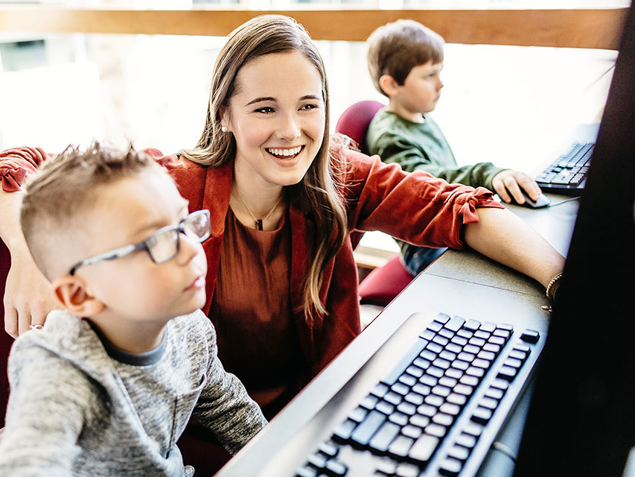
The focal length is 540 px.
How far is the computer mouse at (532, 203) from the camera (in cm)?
134.6
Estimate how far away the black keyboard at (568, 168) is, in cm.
152.3
